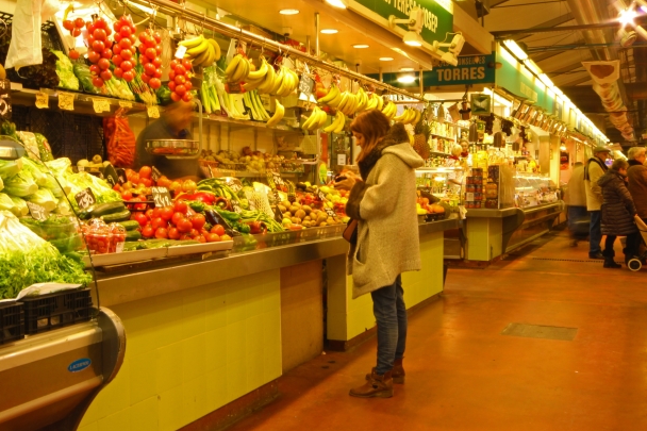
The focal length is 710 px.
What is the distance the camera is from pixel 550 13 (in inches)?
657

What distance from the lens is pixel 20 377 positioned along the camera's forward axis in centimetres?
207

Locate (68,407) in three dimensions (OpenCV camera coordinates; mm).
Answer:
(-847, 637, 2340)

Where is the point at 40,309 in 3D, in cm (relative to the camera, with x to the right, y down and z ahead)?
(-88, 29, 220)

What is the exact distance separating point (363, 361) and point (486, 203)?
5.91 meters

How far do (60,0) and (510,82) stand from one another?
12.0 m

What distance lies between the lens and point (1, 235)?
2.39m

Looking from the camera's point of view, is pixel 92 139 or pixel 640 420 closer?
pixel 640 420

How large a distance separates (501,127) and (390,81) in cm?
296

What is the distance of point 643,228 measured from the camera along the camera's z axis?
1022 centimetres

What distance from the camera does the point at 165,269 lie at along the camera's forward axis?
3262 mm

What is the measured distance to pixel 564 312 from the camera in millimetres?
7301

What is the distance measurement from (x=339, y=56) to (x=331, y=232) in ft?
14.5

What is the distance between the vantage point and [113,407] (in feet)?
10.1

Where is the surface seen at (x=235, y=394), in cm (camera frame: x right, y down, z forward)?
(-49, 100, 399)

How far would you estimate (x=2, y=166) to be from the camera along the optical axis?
120 inches

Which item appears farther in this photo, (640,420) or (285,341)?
(285,341)

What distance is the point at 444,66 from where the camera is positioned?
43.4ft

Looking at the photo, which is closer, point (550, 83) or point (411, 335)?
point (411, 335)

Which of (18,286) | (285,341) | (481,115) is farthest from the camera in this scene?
(481,115)

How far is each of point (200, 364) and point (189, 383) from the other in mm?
123

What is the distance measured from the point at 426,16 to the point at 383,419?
6651mm

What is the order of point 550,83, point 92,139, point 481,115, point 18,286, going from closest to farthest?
point 18,286, point 92,139, point 481,115, point 550,83
